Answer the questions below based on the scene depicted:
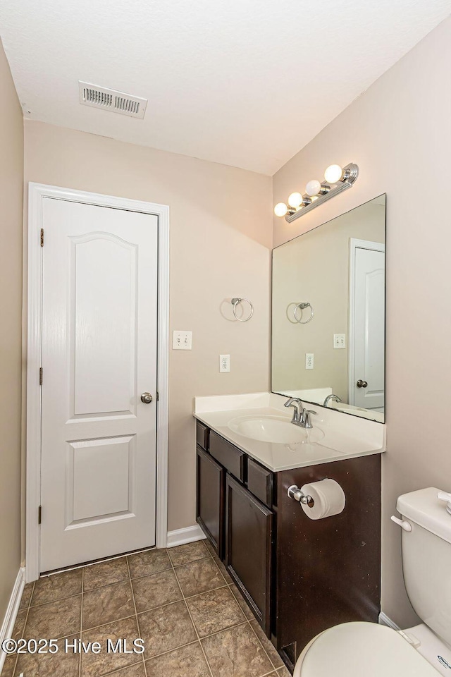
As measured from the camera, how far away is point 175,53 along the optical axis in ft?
4.74

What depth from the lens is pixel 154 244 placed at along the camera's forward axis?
2.13 m

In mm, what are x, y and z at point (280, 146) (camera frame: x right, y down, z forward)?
(321, -1130, 2094)

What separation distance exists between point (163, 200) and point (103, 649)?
2210 mm

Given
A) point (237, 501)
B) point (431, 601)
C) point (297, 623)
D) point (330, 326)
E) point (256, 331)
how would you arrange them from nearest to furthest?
point (431, 601), point (297, 623), point (237, 501), point (330, 326), point (256, 331)

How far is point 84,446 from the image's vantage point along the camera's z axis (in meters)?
1.98

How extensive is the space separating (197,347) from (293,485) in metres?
1.08

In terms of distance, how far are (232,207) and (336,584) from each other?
209 cm

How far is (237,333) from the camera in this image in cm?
232

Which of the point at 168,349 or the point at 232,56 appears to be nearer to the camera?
the point at 232,56

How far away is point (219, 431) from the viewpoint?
1.80 meters

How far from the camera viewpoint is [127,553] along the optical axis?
2.08 meters

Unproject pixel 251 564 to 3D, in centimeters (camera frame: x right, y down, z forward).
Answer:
(11, 94, 147)

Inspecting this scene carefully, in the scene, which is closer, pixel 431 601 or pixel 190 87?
pixel 431 601

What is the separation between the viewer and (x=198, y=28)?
4.35 feet

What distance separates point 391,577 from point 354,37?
2.17 m

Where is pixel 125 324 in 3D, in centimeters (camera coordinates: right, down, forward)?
(-58, -8, 205)

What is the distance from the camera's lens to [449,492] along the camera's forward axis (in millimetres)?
1252

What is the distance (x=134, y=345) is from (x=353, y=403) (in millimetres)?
1235

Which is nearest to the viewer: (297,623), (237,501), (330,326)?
(297,623)

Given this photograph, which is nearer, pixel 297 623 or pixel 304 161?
pixel 297 623

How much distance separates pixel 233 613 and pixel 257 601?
31 cm

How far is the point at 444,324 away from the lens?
4.23 feet
